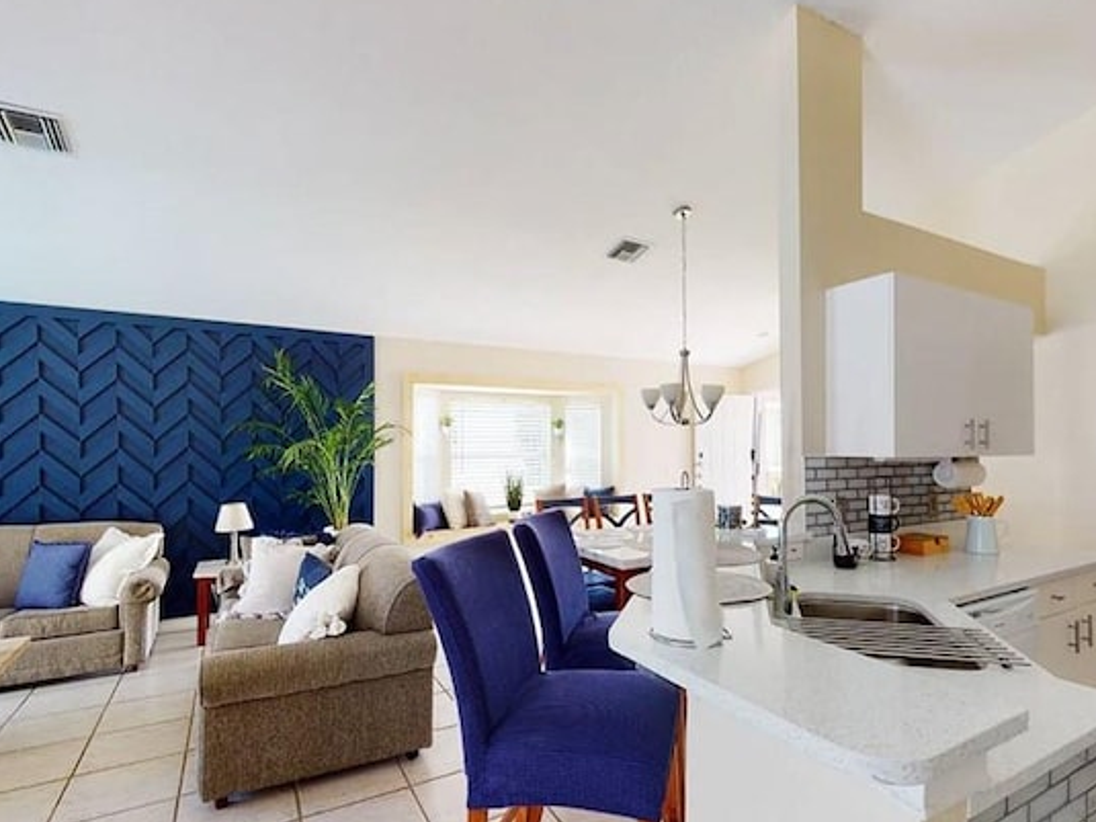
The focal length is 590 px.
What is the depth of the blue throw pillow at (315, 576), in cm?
316.0
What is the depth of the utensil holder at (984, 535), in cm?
268.1
